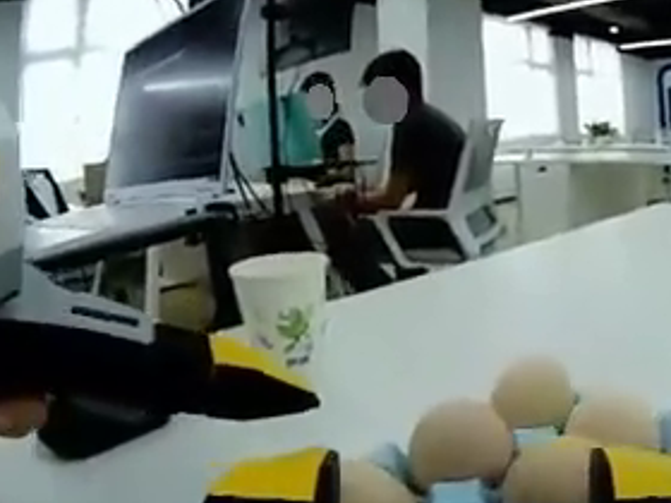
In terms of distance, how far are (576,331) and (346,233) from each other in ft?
5.775

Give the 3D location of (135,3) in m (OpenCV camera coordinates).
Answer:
(-1.963, -2.158, 3.995)

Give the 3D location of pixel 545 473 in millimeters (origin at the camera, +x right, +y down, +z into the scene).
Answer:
(65, 75, 145)

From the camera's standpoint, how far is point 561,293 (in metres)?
0.474

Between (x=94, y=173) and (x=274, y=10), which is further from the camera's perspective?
(x=94, y=173)

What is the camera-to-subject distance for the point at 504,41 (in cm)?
530.7

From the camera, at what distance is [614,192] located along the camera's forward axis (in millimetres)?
3077

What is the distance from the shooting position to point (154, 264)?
1782mm

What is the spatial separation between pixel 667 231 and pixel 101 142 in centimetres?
434.4

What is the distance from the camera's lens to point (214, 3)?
557 mm

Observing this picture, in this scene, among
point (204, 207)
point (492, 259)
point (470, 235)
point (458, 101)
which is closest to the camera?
point (204, 207)

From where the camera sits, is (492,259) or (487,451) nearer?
(487,451)

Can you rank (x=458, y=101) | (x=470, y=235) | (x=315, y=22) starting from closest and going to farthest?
(x=315, y=22), (x=470, y=235), (x=458, y=101)

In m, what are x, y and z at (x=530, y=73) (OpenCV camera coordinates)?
(2.235, -2.118, 5.365)

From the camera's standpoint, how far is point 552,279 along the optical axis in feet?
1.728

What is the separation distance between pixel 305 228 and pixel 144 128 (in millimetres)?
1517

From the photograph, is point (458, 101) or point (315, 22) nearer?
point (315, 22)

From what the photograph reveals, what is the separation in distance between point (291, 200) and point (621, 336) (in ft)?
5.950

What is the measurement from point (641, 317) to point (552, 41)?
19.082ft

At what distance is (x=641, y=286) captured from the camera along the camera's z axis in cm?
44.8

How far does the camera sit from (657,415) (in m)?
0.163

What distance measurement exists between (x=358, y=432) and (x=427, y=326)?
0.174m

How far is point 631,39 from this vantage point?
4796 millimetres
